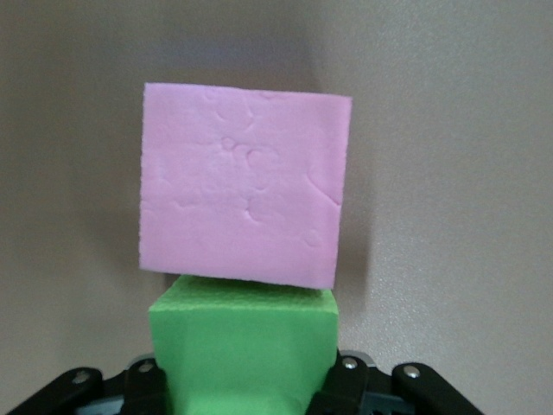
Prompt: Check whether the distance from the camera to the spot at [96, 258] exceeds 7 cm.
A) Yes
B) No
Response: A)

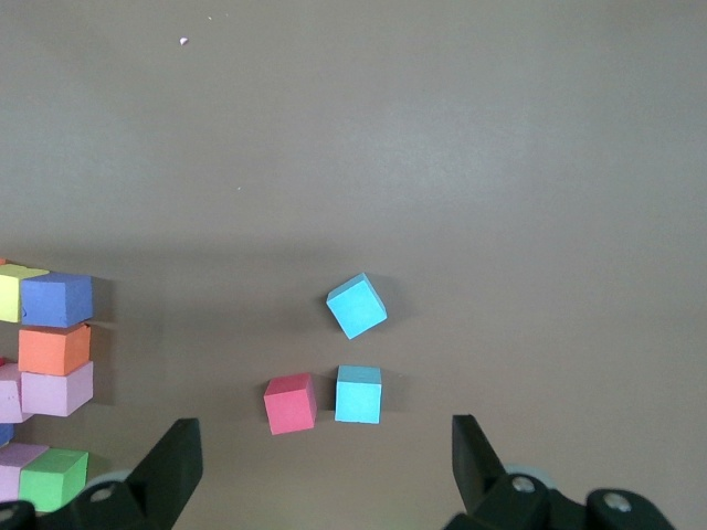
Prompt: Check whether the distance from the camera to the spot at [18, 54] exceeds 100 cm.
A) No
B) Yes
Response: A)

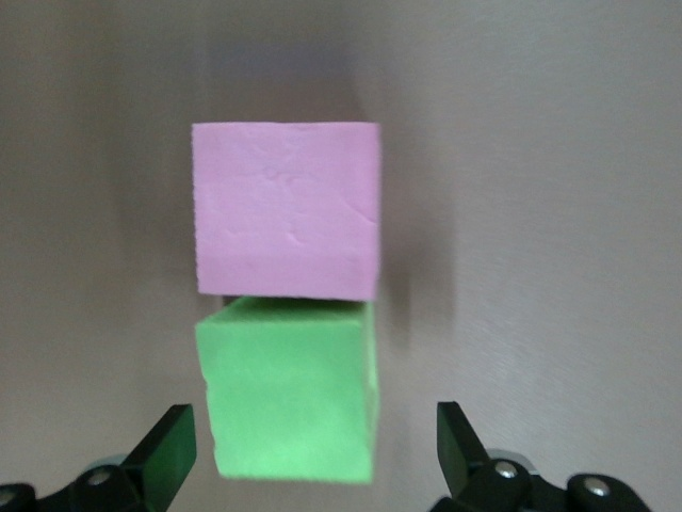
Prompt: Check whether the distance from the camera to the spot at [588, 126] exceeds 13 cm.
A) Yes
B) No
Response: A)

